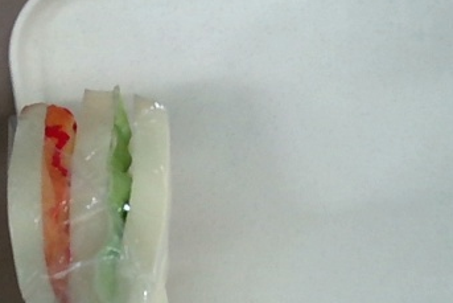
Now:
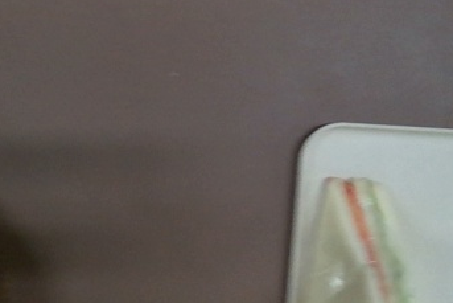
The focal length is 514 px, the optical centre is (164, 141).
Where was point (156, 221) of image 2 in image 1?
out of view
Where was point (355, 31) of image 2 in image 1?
out of view
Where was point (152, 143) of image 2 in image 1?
out of view
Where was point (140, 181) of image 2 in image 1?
out of view
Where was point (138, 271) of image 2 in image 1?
out of view
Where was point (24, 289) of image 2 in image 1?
out of view
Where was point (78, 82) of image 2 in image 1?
out of view
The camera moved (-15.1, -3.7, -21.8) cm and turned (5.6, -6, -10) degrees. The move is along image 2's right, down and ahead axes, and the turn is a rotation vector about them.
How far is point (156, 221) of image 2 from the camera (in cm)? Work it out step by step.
Same point in image 1: out of view, so can't triangulate
Estimated depth: about 46.5 cm
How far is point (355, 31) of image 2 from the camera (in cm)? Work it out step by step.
Same point in image 1: out of view, so can't triangulate
Estimated depth: about 44.6 cm
